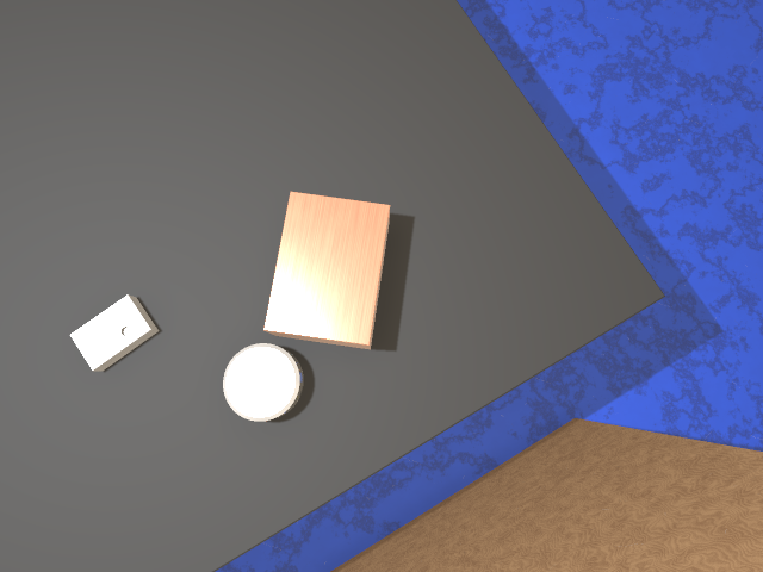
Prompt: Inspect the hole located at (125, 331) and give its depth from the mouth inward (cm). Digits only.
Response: 0.5

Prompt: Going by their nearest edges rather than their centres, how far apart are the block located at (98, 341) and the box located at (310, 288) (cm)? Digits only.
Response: 14.0

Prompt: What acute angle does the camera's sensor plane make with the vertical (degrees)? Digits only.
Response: 79

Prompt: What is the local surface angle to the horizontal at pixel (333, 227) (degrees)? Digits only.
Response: 0

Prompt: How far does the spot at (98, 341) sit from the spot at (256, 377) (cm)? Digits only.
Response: 19.2

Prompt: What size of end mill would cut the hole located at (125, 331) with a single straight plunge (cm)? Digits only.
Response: 1.1

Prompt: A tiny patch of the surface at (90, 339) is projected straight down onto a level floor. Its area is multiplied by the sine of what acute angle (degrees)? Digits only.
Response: 90

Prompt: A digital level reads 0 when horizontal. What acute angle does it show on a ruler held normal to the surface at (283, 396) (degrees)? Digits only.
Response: 89

